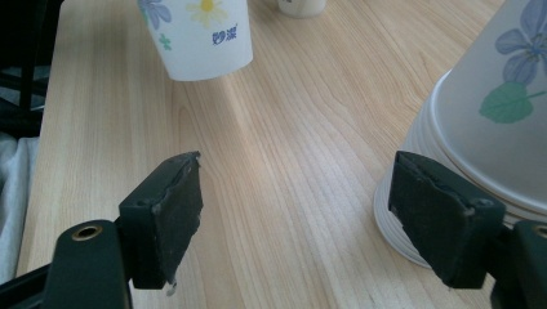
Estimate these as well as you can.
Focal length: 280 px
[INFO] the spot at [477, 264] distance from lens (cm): 6.9
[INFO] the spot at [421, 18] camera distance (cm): 29.0
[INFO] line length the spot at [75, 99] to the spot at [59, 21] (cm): 14.8
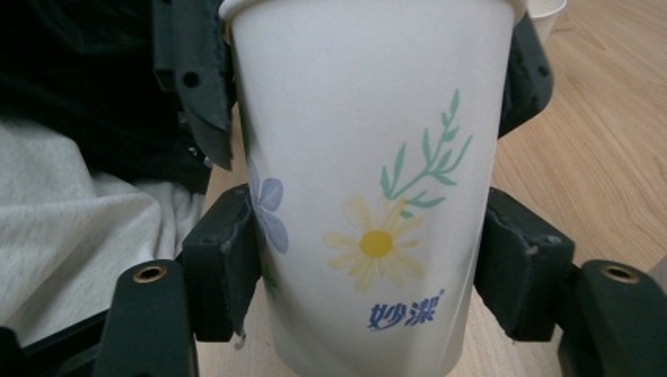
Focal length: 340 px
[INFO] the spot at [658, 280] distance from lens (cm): 13.0
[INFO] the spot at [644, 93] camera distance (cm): 29.9
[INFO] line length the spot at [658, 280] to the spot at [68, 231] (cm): 29.0
